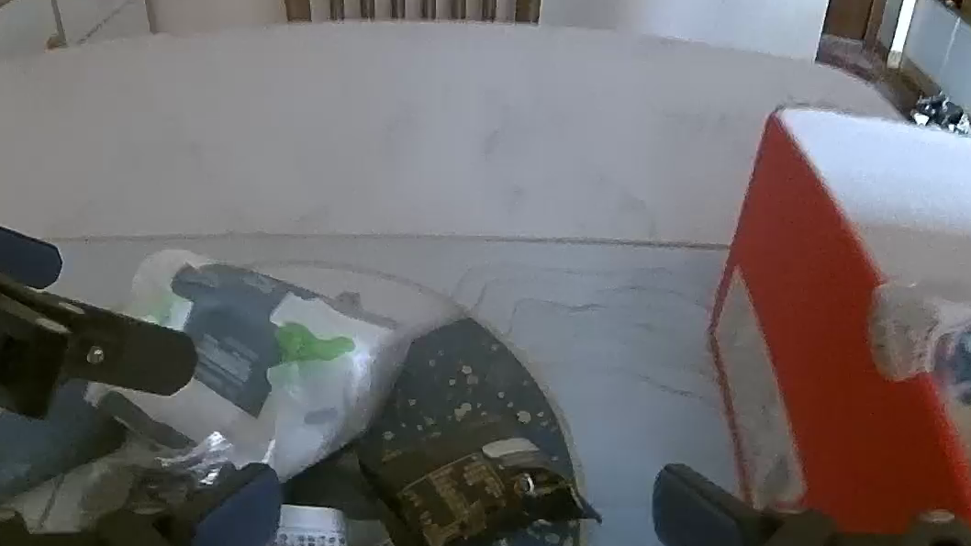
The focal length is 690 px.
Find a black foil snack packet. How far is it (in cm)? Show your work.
Location: (476, 483)
Opposite edges: (383, 514), (545, 457)
Apparent size = √((545 - 383)² + (514 - 457)²) = 172 px
Physical size ≈ 5.1 cm
Depth = focal length · physical size / apparent size = 690 · 5.1 / 172 = 20.5 cm
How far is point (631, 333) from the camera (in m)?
0.276
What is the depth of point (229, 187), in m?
0.352
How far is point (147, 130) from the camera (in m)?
0.403
